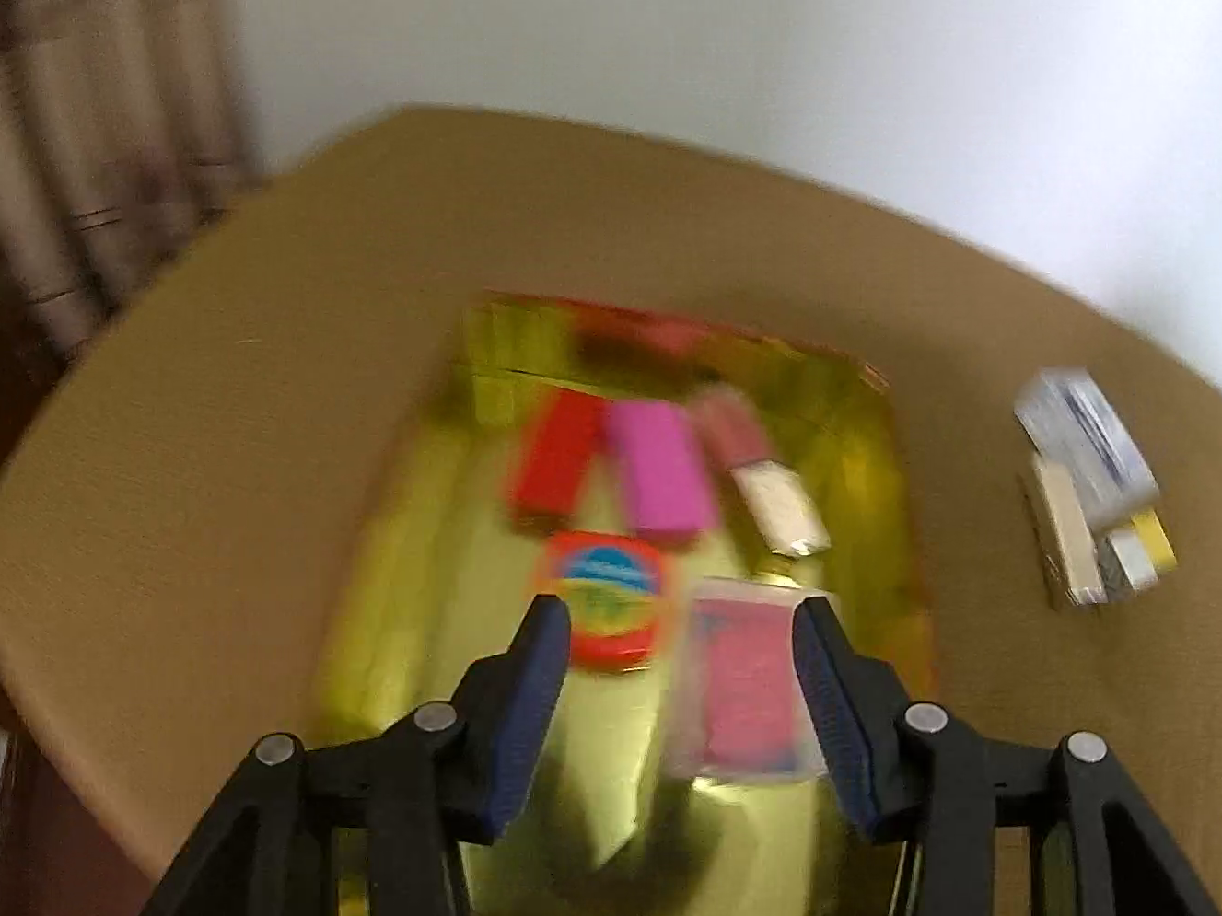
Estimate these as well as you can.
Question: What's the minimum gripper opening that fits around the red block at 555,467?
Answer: 3.0 centimetres

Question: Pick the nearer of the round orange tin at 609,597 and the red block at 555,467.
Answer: the round orange tin

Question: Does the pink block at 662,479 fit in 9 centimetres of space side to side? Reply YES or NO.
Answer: YES

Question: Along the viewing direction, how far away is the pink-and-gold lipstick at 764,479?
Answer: 22.9 centimetres

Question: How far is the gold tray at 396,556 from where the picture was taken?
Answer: 20.3 centimetres

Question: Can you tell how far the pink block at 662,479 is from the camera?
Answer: 22.9 centimetres

